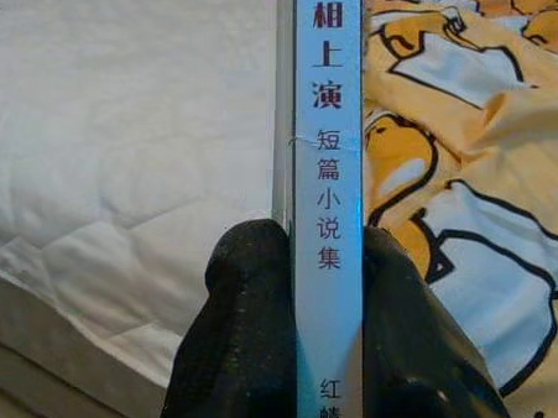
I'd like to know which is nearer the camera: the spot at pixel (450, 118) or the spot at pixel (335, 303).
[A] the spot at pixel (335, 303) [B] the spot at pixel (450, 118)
[A] the spot at pixel (335, 303)
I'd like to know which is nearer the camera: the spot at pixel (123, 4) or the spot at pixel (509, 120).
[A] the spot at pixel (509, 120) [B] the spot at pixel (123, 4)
[A] the spot at pixel (509, 120)
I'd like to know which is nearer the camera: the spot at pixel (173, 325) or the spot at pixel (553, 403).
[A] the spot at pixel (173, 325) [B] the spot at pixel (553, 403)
[B] the spot at pixel (553, 403)
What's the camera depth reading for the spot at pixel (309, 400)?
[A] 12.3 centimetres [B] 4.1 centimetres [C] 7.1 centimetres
[C] 7.1 centimetres
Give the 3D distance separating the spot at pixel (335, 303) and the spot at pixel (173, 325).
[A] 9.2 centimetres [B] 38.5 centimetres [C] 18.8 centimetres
[B] 38.5 centimetres
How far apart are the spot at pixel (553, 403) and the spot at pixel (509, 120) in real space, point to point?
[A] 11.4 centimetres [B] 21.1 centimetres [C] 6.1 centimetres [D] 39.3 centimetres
[B] 21.1 centimetres
